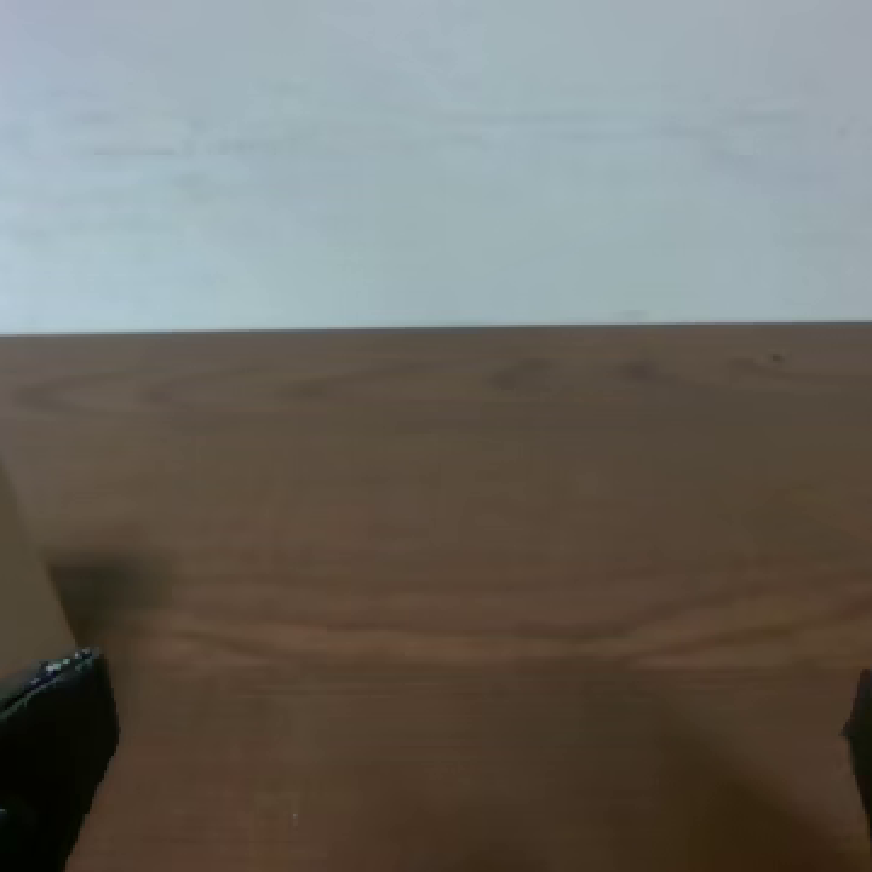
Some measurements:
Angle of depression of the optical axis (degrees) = 31 degrees
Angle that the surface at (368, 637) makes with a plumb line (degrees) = 90 degrees
